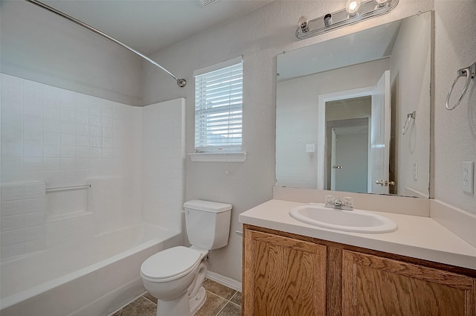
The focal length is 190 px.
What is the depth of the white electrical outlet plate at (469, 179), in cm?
75.6
